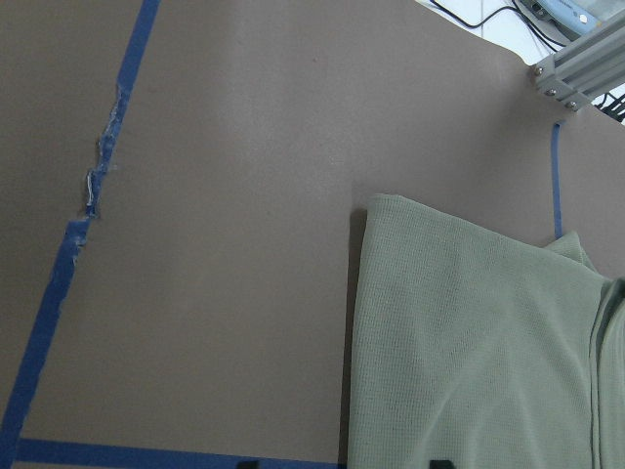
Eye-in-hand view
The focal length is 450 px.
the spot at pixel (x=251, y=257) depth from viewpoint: 28.6 cm
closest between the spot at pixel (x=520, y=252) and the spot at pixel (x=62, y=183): the spot at pixel (x=62, y=183)
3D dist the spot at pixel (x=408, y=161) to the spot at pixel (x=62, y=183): 24.9 cm
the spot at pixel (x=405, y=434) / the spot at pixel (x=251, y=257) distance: 15.5 cm
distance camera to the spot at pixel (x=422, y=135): 38.5 cm
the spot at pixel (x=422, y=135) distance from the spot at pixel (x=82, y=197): 26.6 cm
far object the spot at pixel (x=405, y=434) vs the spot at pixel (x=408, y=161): the spot at pixel (x=408, y=161)
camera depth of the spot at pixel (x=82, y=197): 25.0 cm
